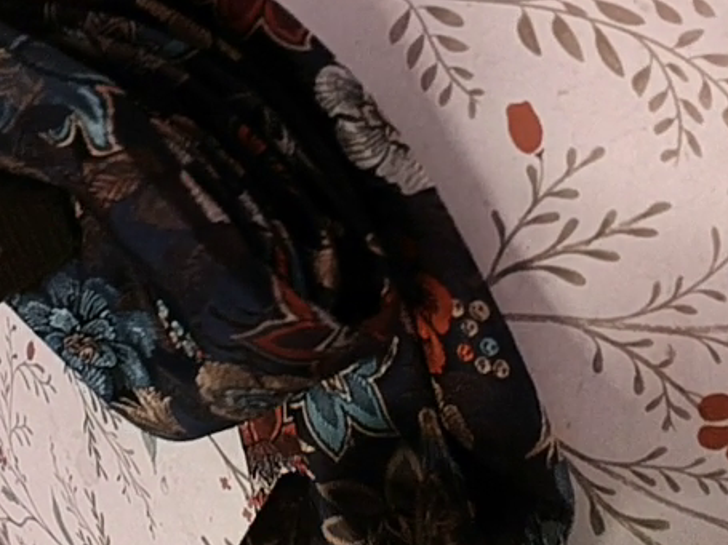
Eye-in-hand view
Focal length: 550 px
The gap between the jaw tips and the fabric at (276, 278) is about 0.051 m.
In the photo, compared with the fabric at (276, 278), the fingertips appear lower.
